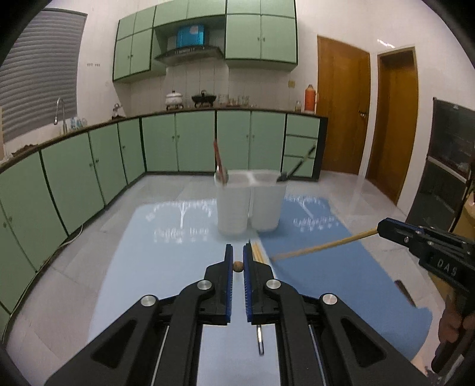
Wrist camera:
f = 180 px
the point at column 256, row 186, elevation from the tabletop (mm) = 117
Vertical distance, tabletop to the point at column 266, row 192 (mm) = 104
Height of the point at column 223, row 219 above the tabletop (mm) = 38
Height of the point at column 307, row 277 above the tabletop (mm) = 0
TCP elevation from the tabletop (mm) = 169
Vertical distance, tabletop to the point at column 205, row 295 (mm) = 192
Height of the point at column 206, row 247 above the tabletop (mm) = 0
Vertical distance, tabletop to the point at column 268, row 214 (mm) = 46
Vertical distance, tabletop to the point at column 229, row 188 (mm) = 117
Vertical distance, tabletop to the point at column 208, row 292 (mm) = 192
